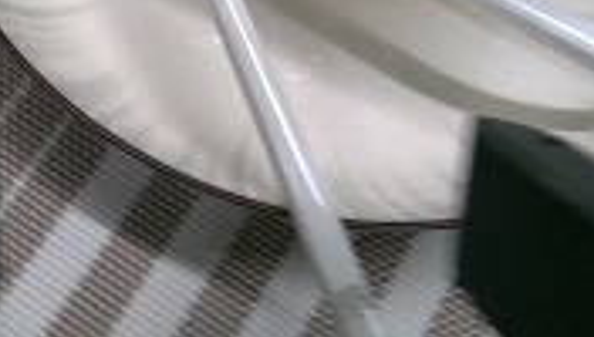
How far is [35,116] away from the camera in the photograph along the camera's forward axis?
158 mm

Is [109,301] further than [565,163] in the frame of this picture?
Yes

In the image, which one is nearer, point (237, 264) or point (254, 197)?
point (254, 197)

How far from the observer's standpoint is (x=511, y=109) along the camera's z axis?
175 millimetres

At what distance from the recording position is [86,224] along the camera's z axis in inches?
6.09

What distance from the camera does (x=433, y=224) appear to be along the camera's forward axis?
14.0 cm

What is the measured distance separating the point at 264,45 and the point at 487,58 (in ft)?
0.171

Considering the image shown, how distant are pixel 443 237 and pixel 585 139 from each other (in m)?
0.035

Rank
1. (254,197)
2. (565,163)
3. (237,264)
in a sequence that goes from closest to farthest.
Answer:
(565,163)
(254,197)
(237,264)

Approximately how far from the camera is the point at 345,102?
0.556 ft

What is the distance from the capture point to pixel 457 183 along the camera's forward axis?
0.517 feet

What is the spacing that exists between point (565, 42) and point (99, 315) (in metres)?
0.118

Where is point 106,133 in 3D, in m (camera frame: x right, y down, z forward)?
(-0.035, -0.006, 0.129)

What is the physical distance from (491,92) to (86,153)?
0.093m

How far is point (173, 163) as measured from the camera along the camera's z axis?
0.134m

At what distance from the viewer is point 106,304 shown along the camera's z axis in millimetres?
152

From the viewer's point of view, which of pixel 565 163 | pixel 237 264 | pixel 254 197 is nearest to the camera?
pixel 565 163

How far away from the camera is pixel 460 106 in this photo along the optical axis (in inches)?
6.85

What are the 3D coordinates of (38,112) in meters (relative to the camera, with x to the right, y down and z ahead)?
(-0.058, -0.012, 0.159)

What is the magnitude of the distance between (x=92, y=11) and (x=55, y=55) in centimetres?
2.1

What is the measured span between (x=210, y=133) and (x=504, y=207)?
75 mm

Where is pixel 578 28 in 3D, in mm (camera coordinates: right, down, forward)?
(61, -31, 173)

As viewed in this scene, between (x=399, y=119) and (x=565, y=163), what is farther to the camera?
(x=399, y=119)
